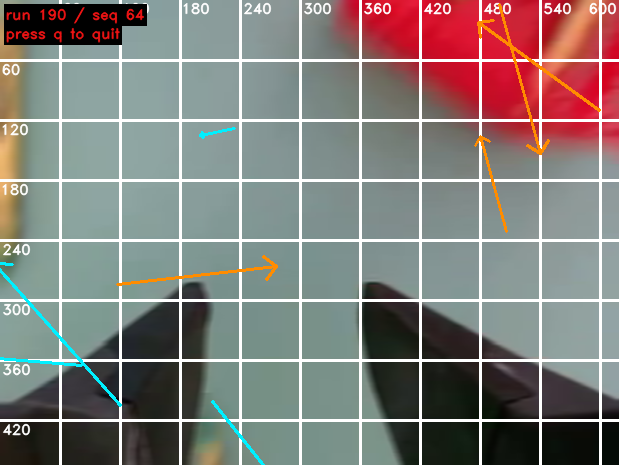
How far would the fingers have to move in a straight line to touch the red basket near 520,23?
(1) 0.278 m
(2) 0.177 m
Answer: 2
